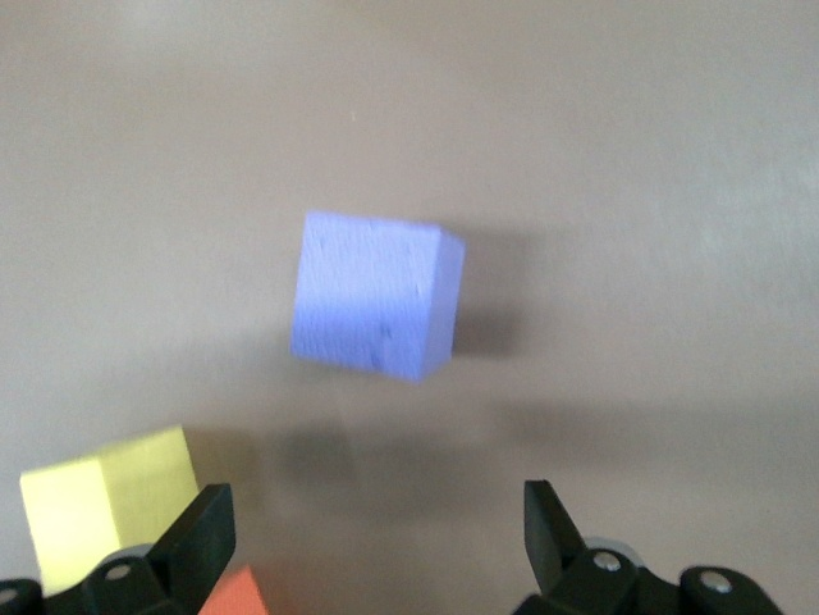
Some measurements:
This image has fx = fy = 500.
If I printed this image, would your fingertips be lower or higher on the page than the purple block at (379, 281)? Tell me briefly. The fingertips are lower in the image.
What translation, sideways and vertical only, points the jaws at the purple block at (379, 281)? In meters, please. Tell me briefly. Correction is 0.002 metres left and 0.066 metres up.
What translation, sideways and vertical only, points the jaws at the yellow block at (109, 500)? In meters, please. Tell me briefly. Correction is 0.143 metres left and 0.047 metres down.
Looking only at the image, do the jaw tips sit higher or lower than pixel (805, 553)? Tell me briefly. The jaw tips are higher in the image.
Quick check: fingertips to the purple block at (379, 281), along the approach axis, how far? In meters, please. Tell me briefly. 0.044 metres from the fingertips.
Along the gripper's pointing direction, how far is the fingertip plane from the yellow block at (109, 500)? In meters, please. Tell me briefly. Still 0.083 metres.
